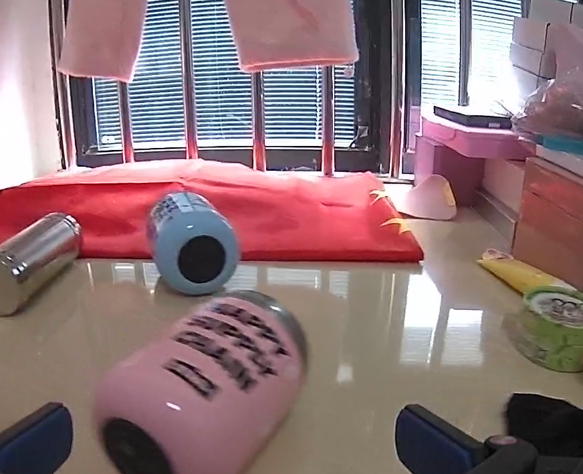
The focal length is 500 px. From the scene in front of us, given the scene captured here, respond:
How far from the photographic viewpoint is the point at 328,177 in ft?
3.03

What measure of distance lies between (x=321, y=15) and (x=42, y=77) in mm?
646

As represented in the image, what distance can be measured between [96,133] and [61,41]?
9.16 inches

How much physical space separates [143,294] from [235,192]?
0.928 ft

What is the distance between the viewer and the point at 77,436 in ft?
0.90

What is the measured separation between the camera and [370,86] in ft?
3.21

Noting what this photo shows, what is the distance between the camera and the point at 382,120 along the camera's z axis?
0.98m

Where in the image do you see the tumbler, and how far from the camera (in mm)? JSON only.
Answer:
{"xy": [200, 396], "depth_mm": 208}

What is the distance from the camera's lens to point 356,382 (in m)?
0.34

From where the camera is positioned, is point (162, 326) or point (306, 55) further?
point (306, 55)

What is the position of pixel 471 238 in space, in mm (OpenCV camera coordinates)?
(247, -2, 653)

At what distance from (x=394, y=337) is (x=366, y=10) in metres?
0.74

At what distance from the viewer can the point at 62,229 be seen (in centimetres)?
52.1

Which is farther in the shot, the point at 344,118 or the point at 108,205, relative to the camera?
the point at 344,118

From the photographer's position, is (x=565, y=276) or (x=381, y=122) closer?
(x=565, y=276)

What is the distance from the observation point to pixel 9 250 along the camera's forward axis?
0.43m

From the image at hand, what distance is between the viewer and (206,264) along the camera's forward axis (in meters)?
0.46

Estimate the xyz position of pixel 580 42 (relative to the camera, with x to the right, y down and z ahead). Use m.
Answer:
(0.441, -0.301, 0.618)
